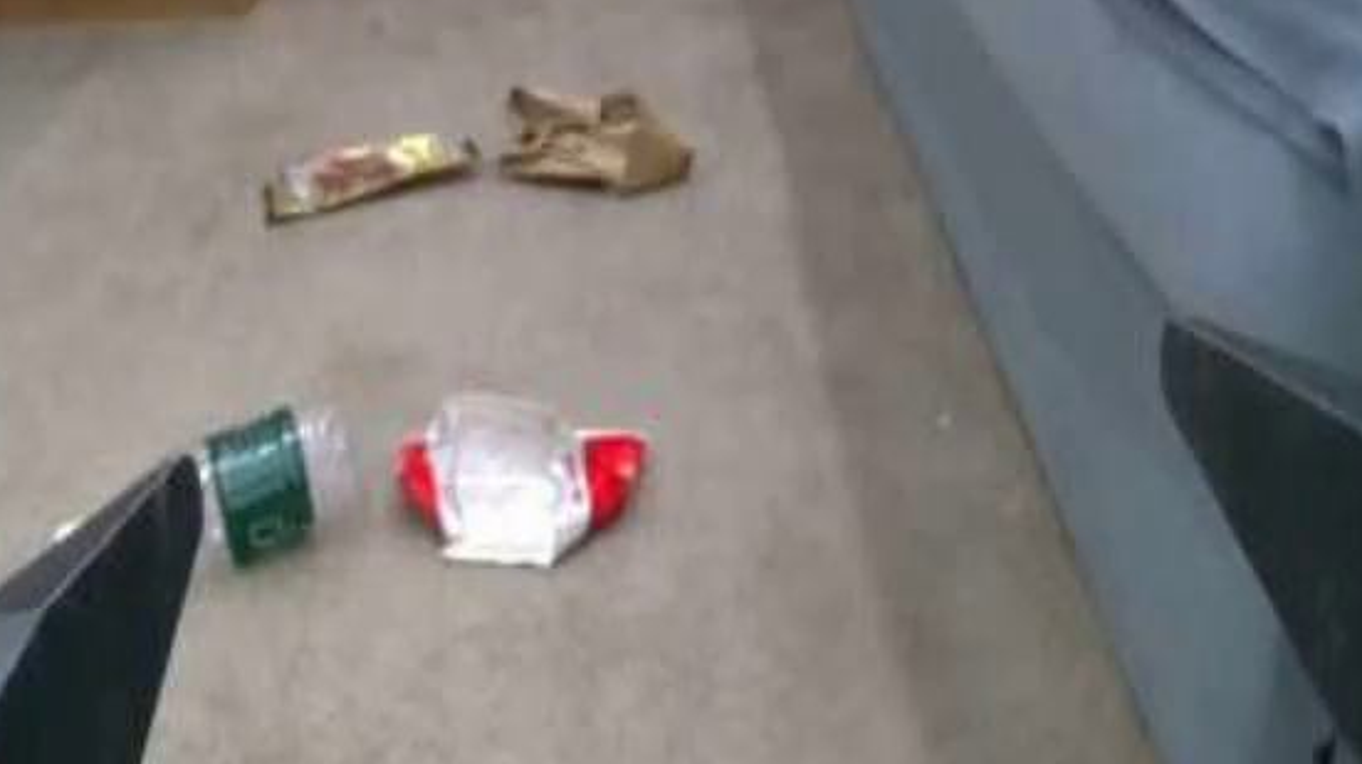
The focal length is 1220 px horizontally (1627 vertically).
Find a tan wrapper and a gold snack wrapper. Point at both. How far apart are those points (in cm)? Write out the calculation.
Tan wrapper: at (589, 142), depth ≈ 113.2 cm
Gold snack wrapper: at (357, 174), depth ≈ 114.2 cm
Gap across the image ≈ 21.9 cm
Depth gap = 114.2 - 113.2 = 1.0 cm
Total distance = √(gap across the image² + depth gap²) = √(21.9² + 1.0²) = 21.9 cm
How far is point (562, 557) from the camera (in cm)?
73.0
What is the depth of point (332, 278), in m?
1.017
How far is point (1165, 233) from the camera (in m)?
0.520
